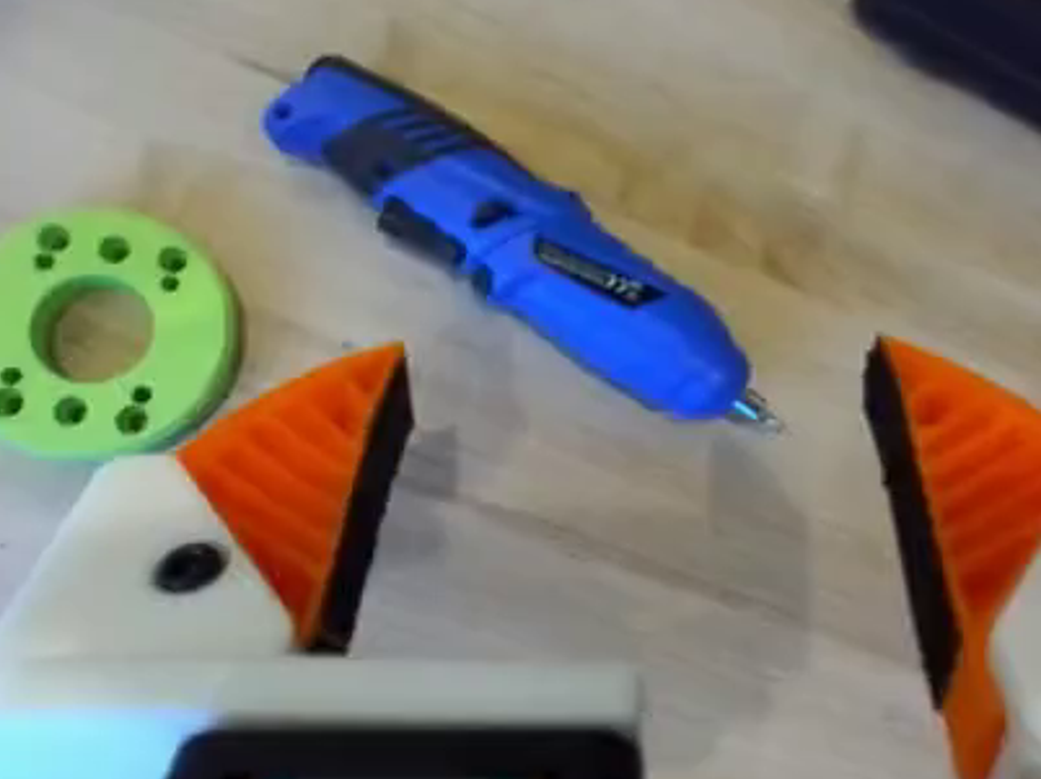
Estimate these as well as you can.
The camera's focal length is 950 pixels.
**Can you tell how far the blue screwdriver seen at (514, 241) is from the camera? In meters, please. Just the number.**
0.347

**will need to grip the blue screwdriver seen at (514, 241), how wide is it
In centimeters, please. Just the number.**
5.4

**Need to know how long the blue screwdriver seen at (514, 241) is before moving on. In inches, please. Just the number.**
8.7

